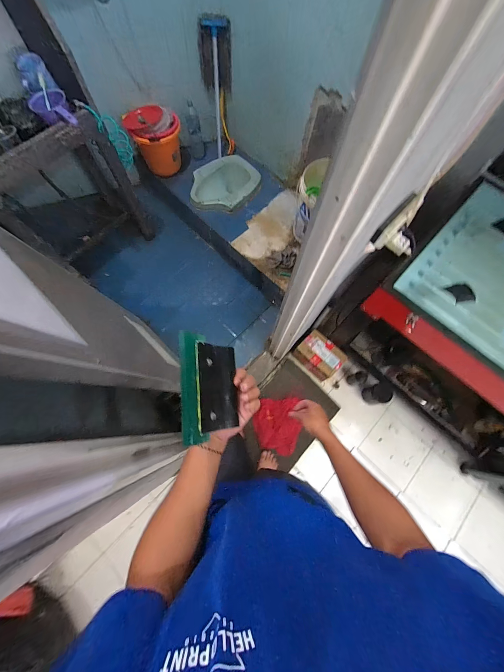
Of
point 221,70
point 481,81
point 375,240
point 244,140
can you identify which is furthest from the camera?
point 244,140

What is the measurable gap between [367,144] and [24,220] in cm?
153.8

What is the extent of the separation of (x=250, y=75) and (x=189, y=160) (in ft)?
2.06

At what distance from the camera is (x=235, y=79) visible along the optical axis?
5.342ft

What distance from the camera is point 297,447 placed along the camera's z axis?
1.42 meters

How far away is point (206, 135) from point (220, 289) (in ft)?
3.60

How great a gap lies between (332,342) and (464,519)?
1.23 m

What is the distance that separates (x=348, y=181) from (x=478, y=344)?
91.8 centimetres

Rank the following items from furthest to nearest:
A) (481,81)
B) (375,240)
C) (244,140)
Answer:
(244,140) > (375,240) > (481,81)

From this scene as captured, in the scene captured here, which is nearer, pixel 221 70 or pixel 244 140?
pixel 221 70

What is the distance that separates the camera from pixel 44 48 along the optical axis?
1168 mm

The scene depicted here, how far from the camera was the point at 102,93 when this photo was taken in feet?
4.63

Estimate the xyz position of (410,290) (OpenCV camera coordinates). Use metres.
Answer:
(0.643, -0.185, 1.026)

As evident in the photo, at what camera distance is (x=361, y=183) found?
0.43 m

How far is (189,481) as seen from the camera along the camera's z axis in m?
0.41

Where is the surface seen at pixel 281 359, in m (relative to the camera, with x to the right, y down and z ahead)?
(0.181, 0.145, 1.575)

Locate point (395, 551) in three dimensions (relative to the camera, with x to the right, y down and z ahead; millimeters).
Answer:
(224, 337, 396)

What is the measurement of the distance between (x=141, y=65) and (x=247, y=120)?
68.0 centimetres

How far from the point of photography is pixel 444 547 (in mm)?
1338

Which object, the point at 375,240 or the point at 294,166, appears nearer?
the point at 375,240

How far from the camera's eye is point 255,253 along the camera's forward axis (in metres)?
1.65

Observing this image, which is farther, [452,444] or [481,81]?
[452,444]

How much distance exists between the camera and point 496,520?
1384 millimetres
